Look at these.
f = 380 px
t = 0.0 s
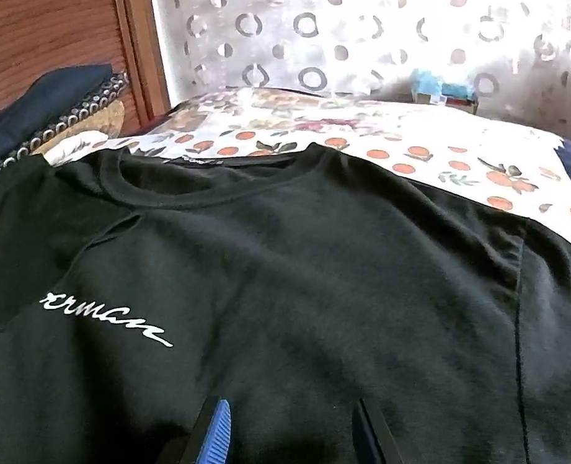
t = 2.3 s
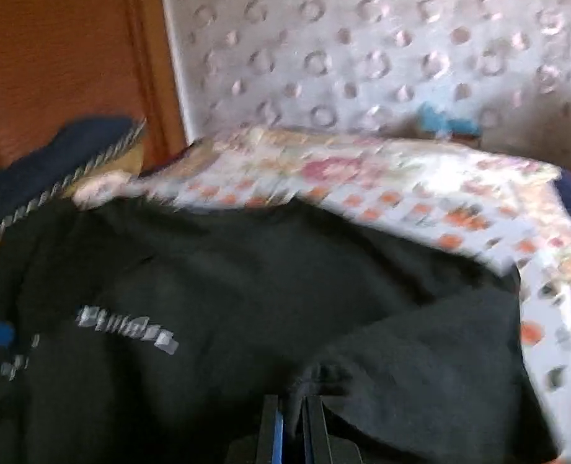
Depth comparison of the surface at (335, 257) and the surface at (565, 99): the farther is the surface at (565, 99).
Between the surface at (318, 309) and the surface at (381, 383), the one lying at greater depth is the surface at (318, 309).
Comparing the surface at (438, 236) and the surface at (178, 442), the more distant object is the surface at (438, 236).
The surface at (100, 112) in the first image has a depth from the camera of 444 millimetres.
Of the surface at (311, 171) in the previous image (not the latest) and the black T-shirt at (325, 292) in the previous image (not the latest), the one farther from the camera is the surface at (311, 171) in the previous image (not the latest).
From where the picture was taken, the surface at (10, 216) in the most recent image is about 367 millimetres away.
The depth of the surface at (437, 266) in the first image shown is 188 millimetres.
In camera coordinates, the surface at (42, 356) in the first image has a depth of 157 millimetres.
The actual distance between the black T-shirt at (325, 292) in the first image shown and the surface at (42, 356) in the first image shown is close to 143 millimetres.
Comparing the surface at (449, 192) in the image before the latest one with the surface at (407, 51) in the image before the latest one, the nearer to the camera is the surface at (449, 192) in the image before the latest one.
